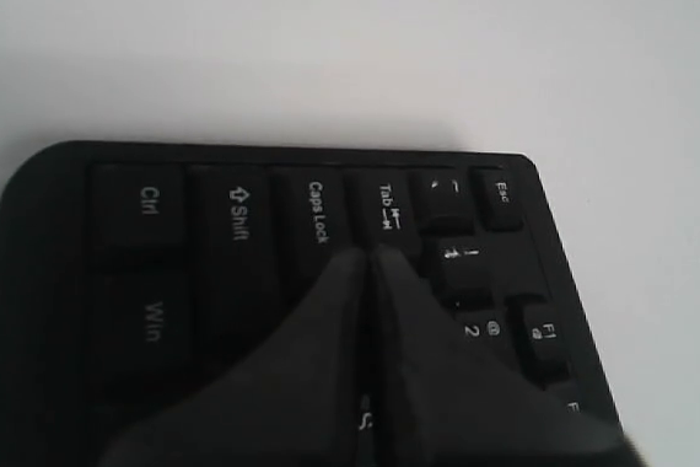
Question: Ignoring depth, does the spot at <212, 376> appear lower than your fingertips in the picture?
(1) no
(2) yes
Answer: 2

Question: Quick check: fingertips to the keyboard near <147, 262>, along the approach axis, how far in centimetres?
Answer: 0.7 cm

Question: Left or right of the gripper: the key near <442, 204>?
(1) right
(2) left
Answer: 1

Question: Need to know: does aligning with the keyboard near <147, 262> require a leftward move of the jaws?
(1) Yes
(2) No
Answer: 1

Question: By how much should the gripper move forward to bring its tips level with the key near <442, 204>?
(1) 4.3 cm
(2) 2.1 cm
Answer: 1

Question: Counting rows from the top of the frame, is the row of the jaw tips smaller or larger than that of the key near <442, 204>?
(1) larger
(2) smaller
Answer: 1

